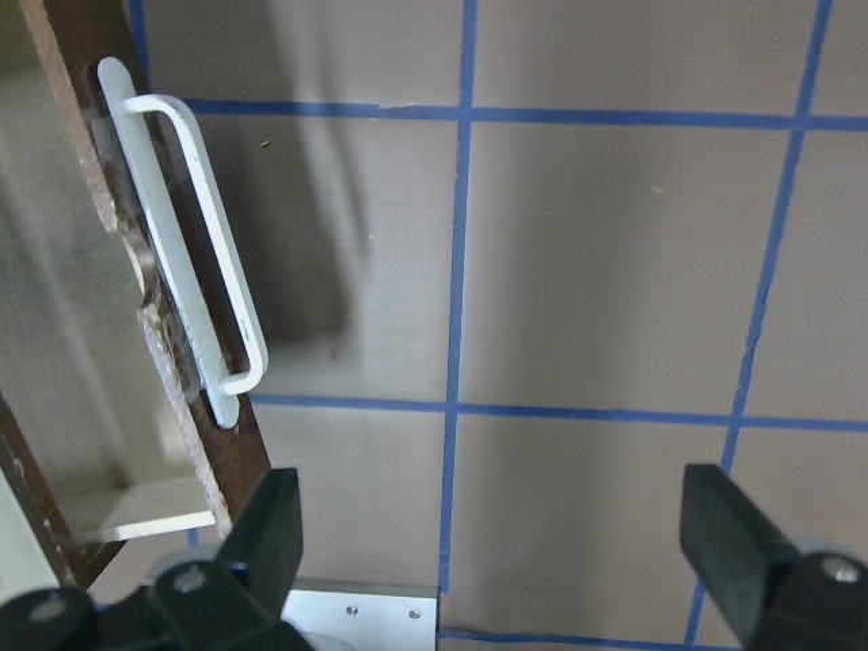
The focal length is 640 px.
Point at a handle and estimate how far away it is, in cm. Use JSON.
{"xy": [128, 105], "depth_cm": 31.2}
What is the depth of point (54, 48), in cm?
28.2
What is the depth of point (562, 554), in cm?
57.2
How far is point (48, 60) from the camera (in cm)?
28.4
